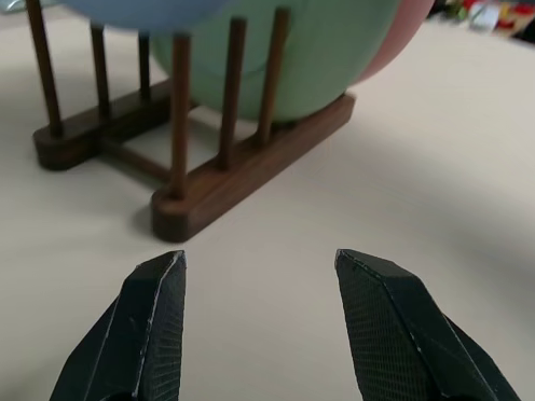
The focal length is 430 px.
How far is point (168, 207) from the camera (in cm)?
20.7
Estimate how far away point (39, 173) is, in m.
0.249
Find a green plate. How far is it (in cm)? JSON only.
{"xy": [343, 8], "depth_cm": 20.6}
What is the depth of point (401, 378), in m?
0.068
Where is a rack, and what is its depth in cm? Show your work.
Position in the image: (192, 198)
Edges: (172, 240), (190, 37)
Size in the image = √((190 − 172)² + (240 − 37)²) = 204 px
Physical size ≈ 9.4 cm
Depth = focal length × physical size / size in the image = 430 × 9.4 / 204 = 19.8 cm
